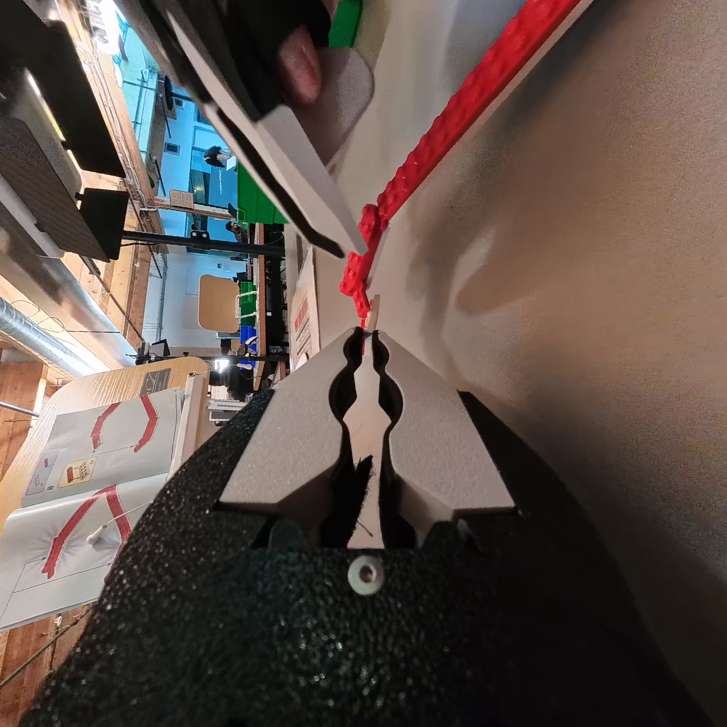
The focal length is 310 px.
I need the actual distance from point (57, 183) to point (57, 114), not the on-screen one.
Approximately 0.220 meters
Of point (57, 114) and point (57, 183), which has the smaller depth?
Point (57, 183)
Which of point (701, 445) and point (318, 317) is at the greater distance from the camera?
Point (318, 317)
I'd like the distance from the camera to point (665, 297).
Approximately 0.075 meters
What distance is point (36, 210) from the camera at?
Approximately 0.451 meters
Find the distance between point (624, 195) and the camera.
Approximately 0.084 meters
Point (701, 445) is how far from point (665, 297)?
Approximately 0.036 meters
